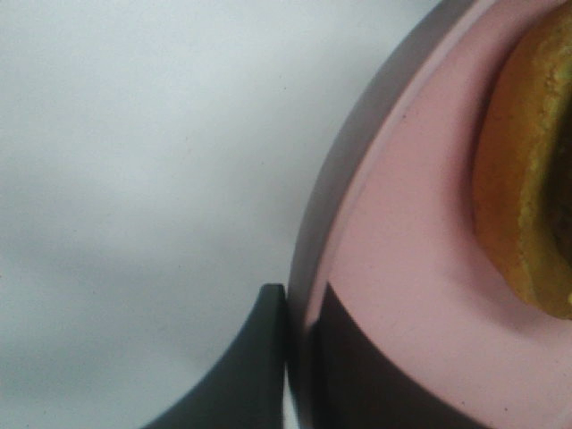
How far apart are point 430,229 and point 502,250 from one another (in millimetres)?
21

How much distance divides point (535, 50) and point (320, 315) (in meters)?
0.09

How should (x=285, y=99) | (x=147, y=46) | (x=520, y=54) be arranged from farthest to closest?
(x=285, y=99), (x=147, y=46), (x=520, y=54)

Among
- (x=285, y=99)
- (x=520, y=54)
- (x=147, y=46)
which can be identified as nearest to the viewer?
(x=520, y=54)

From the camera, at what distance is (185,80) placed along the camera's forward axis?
19.9 cm

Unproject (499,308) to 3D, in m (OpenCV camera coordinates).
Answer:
(0.069, 0.036, 0.146)

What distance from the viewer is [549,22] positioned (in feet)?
0.38

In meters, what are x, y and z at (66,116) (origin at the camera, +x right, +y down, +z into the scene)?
(-0.089, -0.033, 0.183)

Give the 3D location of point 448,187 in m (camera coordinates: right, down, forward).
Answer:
(0.046, -0.003, 0.128)

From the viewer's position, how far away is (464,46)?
113 millimetres

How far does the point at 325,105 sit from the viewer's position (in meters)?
0.23

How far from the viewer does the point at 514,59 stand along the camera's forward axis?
0.12 metres

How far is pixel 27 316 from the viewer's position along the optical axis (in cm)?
19.8

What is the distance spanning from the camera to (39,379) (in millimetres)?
208

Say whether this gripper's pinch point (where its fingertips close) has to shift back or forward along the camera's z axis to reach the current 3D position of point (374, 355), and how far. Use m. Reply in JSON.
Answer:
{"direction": "back", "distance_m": 0.036}

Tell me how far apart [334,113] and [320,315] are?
0.525 feet

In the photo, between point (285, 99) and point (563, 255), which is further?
point (285, 99)

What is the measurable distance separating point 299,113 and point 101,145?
0.314 feet

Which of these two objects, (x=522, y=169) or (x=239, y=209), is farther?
(x=239, y=209)

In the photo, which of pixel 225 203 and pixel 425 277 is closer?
pixel 425 277

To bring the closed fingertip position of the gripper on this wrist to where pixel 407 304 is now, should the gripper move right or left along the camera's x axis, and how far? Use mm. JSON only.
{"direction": "right", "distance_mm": 35}

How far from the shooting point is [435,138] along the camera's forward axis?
12.0 centimetres

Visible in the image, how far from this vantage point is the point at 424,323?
13.7 centimetres

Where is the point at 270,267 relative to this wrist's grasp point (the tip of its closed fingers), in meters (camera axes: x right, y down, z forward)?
(-0.009, 0.008, 0.127)

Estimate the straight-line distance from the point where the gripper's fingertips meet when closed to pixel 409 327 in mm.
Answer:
40

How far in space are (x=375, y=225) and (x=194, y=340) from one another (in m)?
0.16

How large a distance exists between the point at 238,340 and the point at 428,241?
0.07 meters
